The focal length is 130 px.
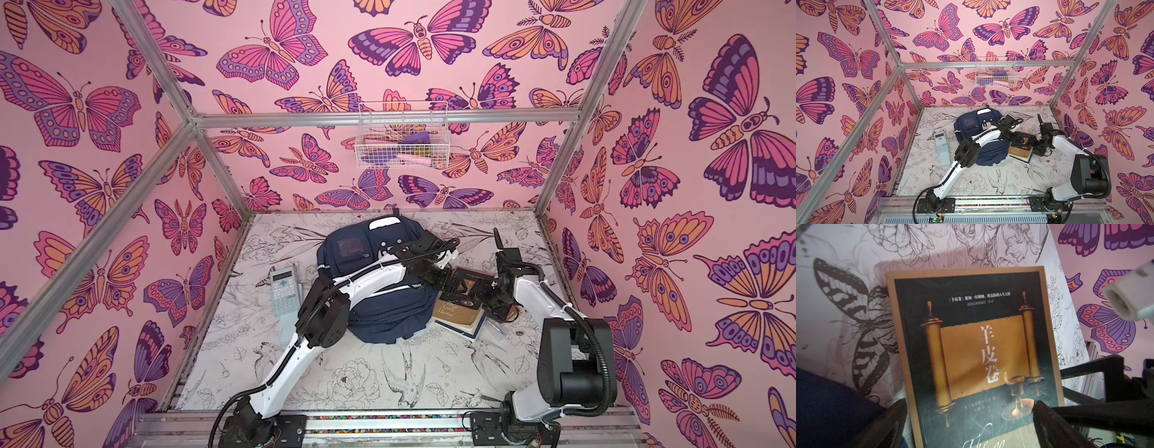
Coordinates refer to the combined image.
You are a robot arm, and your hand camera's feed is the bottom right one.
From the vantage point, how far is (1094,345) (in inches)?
17.62

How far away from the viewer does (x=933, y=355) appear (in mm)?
104

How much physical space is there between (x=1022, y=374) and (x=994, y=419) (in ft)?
0.159

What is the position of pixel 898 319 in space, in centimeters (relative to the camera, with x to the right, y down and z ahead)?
(-5.8, -1.2, 9.4)

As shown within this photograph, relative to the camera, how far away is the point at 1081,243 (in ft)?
1.027

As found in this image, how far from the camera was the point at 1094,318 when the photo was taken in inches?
15.75

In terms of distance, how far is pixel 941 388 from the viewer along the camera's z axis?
0.353 feet

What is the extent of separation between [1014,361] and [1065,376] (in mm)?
83

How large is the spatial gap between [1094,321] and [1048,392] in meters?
0.396

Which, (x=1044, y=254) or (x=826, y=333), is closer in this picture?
(x=826, y=333)

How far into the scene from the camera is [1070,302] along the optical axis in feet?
1.103

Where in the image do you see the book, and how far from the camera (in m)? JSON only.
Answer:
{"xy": [983, 351], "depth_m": 0.120}

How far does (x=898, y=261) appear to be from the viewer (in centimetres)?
10.7

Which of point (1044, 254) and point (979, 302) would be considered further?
point (1044, 254)

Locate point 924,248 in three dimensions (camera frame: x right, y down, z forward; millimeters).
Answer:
(-49, -78, 121)

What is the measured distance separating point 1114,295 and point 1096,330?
15.95 inches

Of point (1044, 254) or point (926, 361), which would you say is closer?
point (926, 361)

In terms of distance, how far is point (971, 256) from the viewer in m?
0.154
